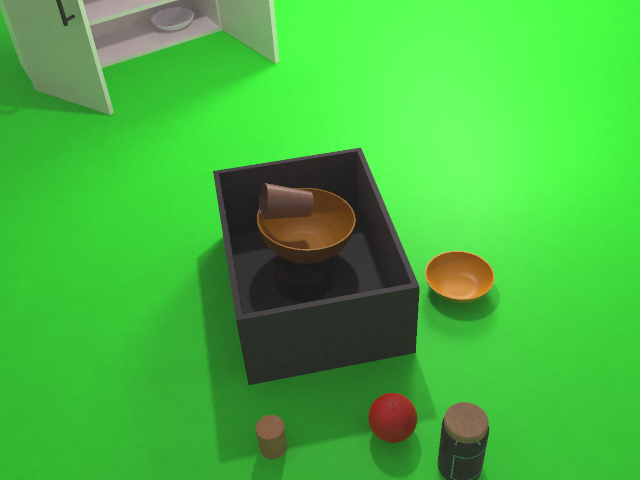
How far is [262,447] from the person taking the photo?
1.153 meters

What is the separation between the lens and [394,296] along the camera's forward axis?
1.200 meters

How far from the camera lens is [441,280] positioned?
1433mm

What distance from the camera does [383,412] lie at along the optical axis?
1144 mm

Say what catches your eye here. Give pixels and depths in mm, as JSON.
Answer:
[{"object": "bowl", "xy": [311, 230], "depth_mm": 1479}, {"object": "jar", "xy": [463, 442], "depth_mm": 1043}]

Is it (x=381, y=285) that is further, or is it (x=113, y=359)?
(x=381, y=285)

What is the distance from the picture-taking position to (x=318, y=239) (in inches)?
57.55

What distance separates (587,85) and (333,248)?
984mm

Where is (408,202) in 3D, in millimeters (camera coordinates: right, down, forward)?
(194, -82, 1617)

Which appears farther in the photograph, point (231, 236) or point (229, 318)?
point (231, 236)

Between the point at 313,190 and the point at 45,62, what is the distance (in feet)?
3.046

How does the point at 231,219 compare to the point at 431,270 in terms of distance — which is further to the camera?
the point at 231,219

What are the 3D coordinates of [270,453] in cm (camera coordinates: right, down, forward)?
(-7.8, 33.5, 115.7)

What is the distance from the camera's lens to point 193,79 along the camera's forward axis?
2054 millimetres

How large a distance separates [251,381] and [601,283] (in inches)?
27.18

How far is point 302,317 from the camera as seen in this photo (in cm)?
118.9

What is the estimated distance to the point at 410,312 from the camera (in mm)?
1235

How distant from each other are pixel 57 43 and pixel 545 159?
123.4 cm
